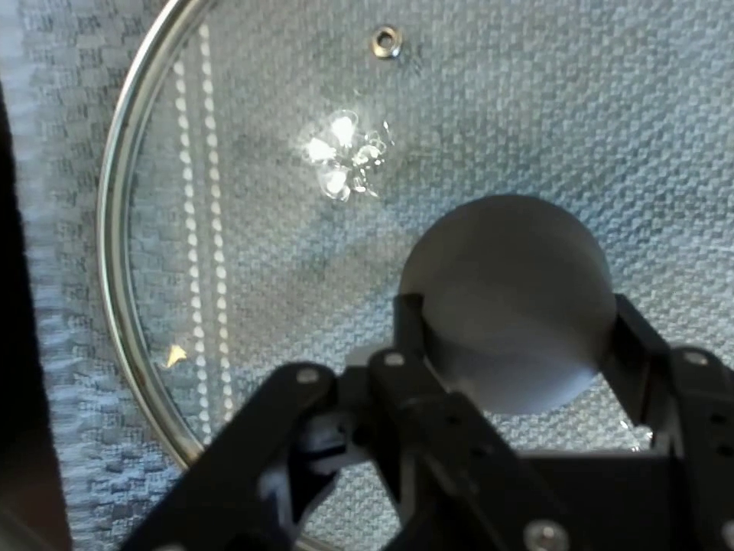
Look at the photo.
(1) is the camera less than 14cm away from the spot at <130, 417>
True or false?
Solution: False.
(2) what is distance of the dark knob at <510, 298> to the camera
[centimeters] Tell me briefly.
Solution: The z-distance from the camera to the dark knob at <510, 298> is 14.4cm.
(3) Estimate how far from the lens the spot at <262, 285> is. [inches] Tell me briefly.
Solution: The depth of the spot at <262, 285> is 7.8in.
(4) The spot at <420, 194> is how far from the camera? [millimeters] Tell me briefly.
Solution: From the viewpoint of this photo, the spot at <420, 194> is 188mm away.
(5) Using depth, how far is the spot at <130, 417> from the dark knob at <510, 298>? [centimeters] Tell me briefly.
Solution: A string stretched from the spot at <130, 417> to the dark knob at <510, 298> would measure 15.0cm.
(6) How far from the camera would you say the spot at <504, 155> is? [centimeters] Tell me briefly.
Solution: In camera coordinates, the spot at <504, 155> has a depth of 18.3cm.
